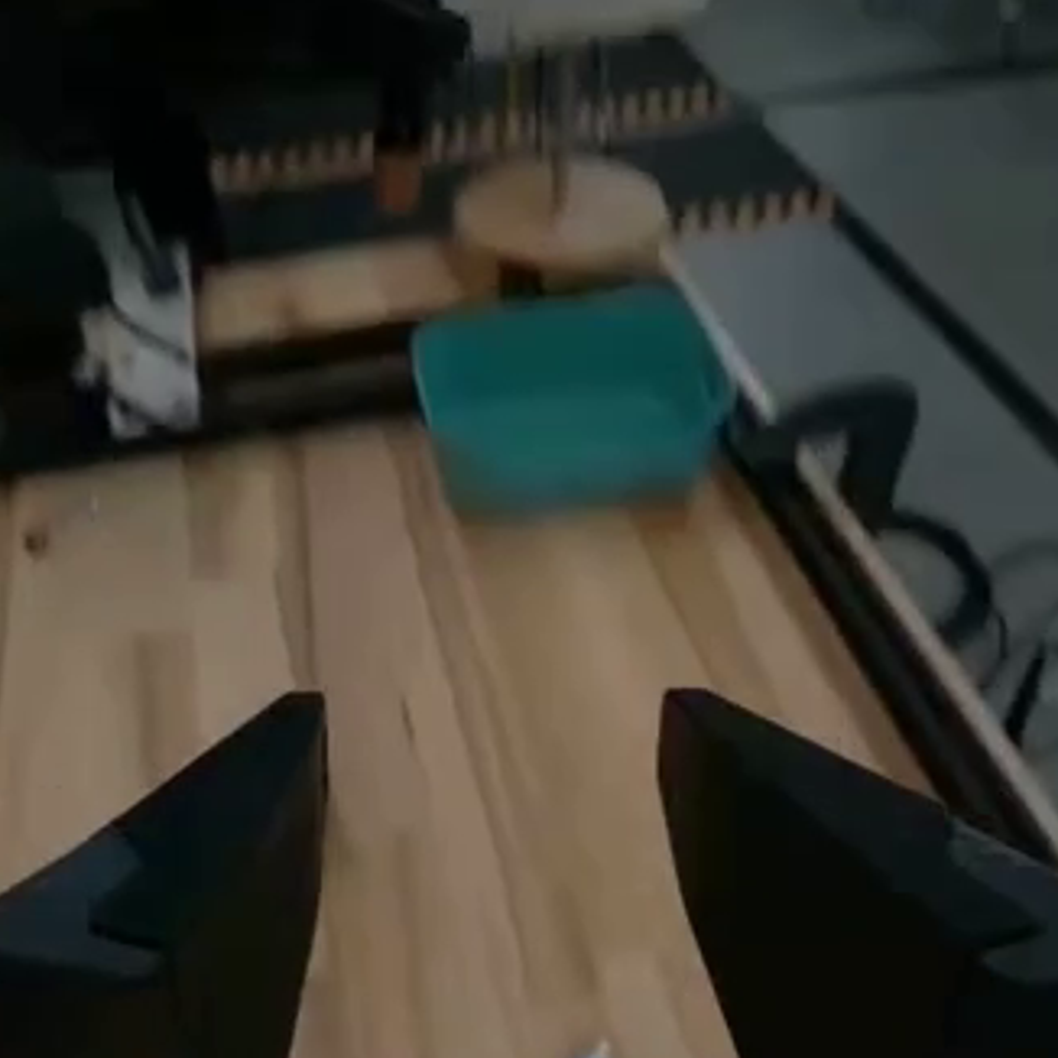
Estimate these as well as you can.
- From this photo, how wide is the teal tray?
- Approximately 15.9 cm.
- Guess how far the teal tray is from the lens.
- Approximately 59.7 cm.
